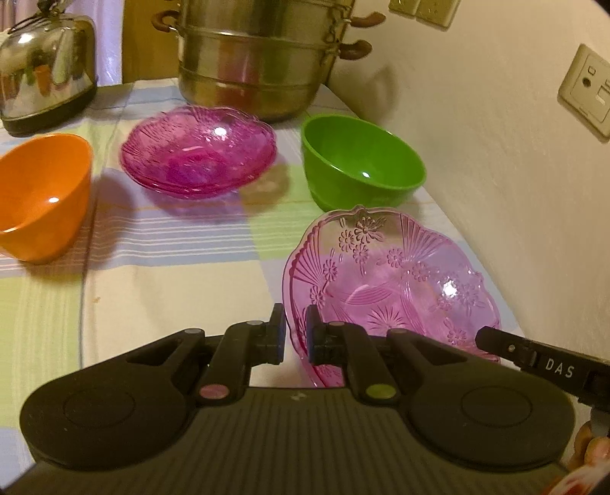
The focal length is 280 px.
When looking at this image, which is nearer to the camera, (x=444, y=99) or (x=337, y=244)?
(x=337, y=244)

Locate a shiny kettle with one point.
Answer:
(48, 72)

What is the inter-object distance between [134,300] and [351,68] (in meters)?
0.622

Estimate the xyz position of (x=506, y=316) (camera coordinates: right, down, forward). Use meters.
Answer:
(0.265, 0.096, 0.283)

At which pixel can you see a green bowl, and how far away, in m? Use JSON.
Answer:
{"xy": [362, 160], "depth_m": 0.362}

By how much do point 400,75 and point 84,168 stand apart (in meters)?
0.507

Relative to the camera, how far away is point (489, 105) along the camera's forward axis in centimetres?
29.0

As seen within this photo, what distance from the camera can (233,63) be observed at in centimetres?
33.6

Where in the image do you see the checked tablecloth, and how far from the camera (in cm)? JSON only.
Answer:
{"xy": [172, 267], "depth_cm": 23.5}

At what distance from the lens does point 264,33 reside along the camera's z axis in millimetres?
306

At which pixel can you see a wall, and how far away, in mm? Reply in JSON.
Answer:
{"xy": [496, 152], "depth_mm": 299}

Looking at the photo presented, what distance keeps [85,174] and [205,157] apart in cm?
17.0

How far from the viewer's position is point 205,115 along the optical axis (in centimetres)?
34.4

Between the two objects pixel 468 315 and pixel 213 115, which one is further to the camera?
pixel 213 115

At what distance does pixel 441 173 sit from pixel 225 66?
35.9 centimetres

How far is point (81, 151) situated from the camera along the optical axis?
0.701ft

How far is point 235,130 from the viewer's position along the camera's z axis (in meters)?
0.346

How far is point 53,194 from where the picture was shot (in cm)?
22.9

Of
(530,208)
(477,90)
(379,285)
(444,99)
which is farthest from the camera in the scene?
(444,99)

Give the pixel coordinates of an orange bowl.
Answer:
(42, 194)

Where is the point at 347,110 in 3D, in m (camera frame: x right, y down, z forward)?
(0.108, -0.281, 0.560)

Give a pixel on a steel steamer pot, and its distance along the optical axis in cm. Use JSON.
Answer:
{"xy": [263, 57], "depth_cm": 33.4}

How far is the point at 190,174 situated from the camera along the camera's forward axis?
0.307 meters
